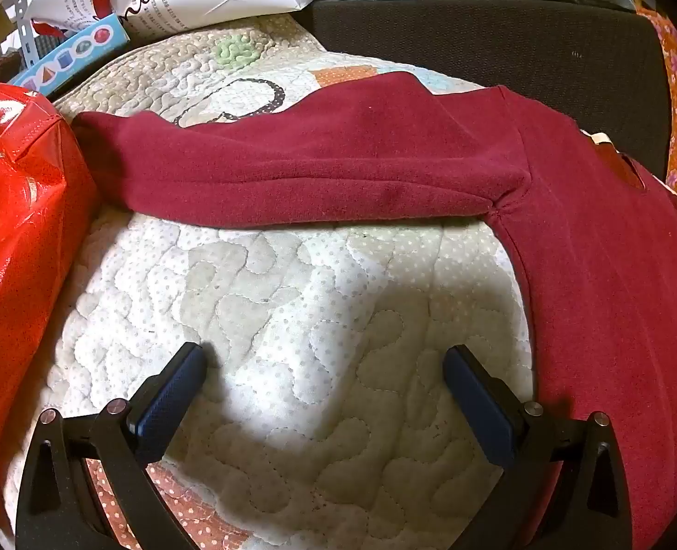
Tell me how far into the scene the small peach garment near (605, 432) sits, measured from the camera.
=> no small peach garment in this image
Can the camera see the quilted white mat right now? (Y/N)
=> Y
